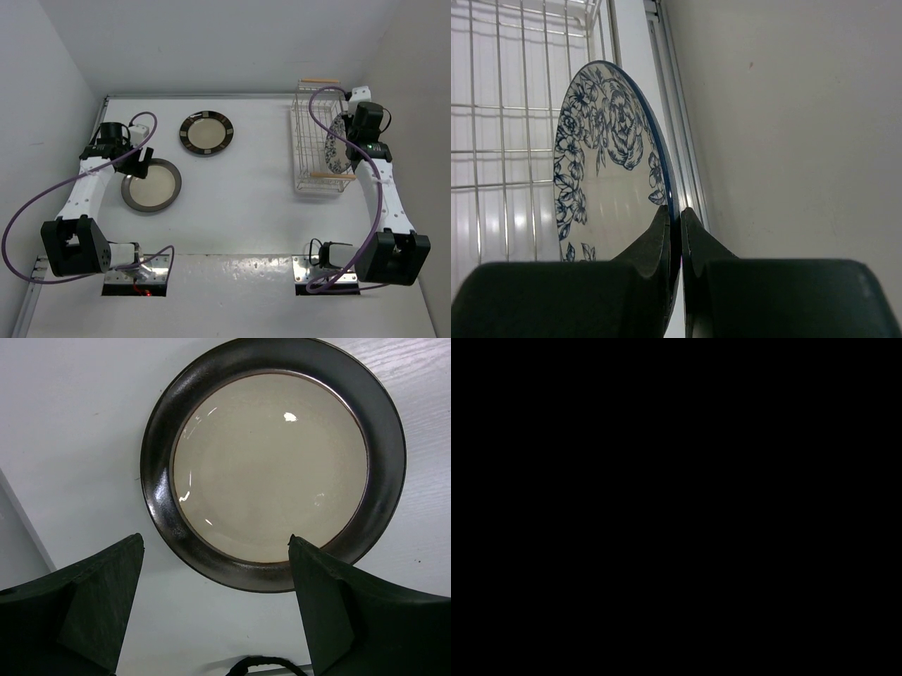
Give me the range from the camera to the wall seen at (789, 126).
[A] 525 millimetres
[B] 317 millimetres
Answer: [B]
How far from the camera would you say the surface at (830, 132) is?
[A] 91 millimetres
[B] 275 millimetres
[C] 190 millimetres
[D] 132 millimetres
Answer: [B]
Depth of the surface at (513, 304) from the viewer?
[A] 18 millimetres
[B] 31 millimetres
Answer: [B]
please estimate depth for the surface at (687, 259)
[A] 54 millimetres
[B] 24 millimetres
[C] 36 millimetres
[D] 81 millimetres
Answer: [D]
Looking at this photo, what's the depth of the surface at (510, 17)?
[A] 210 millimetres
[B] 356 millimetres
[C] 1029 millimetres
[D] 605 millimetres
Answer: [B]
